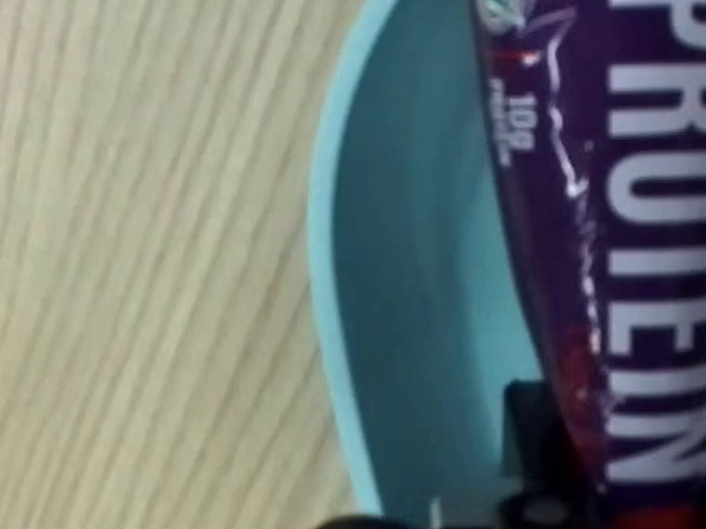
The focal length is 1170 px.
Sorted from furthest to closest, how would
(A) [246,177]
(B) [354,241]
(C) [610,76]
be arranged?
1. (A) [246,177]
2. (B) [354,241]
3. (C) [610,76]

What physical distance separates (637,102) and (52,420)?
0.145 meters

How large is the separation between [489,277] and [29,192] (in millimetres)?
86

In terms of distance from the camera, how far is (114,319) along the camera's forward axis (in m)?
0.217

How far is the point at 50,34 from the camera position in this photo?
8.26 inches

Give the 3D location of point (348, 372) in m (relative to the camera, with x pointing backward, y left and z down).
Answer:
(-0.172, 0.001, 0.016)

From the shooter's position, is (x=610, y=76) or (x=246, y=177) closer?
(x=610, y=76)

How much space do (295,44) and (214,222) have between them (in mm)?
34

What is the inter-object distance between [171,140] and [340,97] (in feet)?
0.168

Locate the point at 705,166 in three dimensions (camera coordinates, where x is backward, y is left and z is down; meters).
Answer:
(-0.120, -0.036, -0.010)

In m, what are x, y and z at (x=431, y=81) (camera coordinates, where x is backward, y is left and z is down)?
(-0.176, -0.012, -0.027)

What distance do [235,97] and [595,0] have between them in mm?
97

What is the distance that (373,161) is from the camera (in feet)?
0.571

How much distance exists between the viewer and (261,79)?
0.200 m

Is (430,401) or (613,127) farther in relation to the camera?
(430,401)

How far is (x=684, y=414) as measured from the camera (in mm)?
131

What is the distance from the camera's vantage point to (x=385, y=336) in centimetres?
18.1

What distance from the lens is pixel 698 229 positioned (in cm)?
12.3

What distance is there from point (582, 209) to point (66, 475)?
138 mm

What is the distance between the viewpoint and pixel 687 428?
0.432ft

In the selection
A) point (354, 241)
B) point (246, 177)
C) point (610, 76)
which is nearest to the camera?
point (610, 76)

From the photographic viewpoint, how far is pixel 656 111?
0.118 m

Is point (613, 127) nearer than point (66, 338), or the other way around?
point (613, 127)
